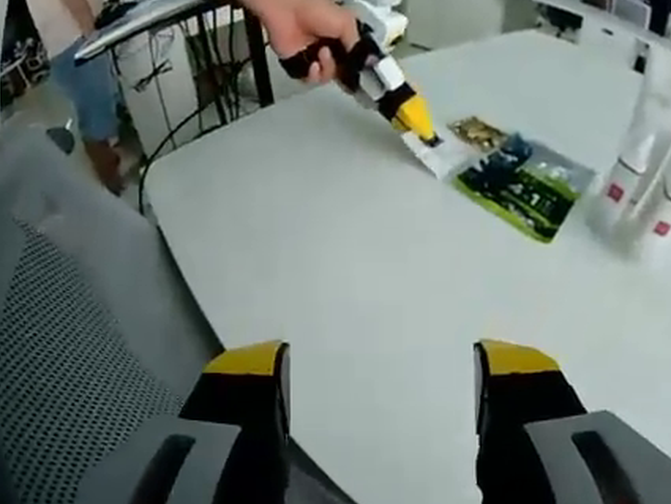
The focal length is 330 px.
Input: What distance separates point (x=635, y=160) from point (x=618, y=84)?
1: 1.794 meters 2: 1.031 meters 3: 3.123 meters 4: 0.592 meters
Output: 4
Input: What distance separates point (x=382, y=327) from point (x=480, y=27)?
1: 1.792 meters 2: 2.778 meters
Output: 2
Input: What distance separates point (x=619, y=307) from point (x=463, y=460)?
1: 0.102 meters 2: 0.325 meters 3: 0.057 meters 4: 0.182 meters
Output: 4
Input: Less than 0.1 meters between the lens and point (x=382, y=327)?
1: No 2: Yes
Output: 1
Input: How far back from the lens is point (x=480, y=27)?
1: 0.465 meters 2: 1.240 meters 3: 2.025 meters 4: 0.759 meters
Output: 3
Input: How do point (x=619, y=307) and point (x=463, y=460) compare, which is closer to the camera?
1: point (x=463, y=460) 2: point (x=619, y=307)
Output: 1
